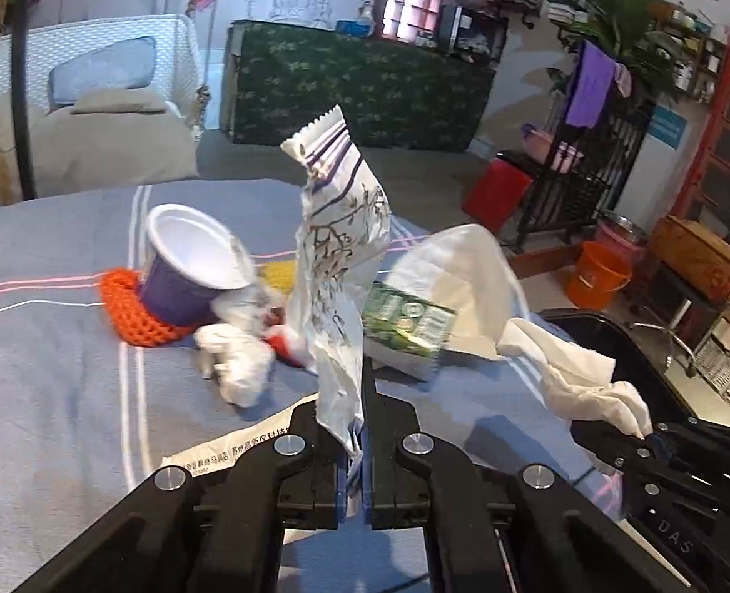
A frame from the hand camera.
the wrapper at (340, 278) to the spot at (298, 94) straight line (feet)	7.6
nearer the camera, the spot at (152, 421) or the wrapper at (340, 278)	wrapper at (340, 278)
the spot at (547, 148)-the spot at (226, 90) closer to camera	spot at (547, 148)
